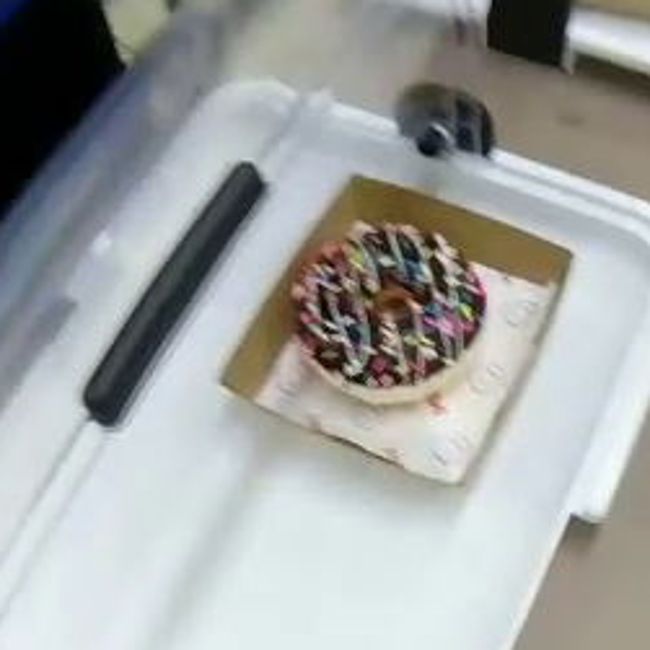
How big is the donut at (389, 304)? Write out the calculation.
Physical size ≈ 8.8 cm
Edges: (325, 376), (451, 249)
Size in the image = √((451 - 325)² + (376 - 249)²) = 179 px
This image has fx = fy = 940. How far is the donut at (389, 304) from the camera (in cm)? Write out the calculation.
Distance from the camera = focal length · physical size / size in the image = 940 · 8.8 / 179 = 46.2 cm
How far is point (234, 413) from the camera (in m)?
0.461
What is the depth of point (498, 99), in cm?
55.4
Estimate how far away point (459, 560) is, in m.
0.428
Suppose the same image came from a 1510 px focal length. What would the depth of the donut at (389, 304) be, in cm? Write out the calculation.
Distance from the camera = focal length · physical size / size in the image = 1510 · 8.8 / 179 = 74.2 cm
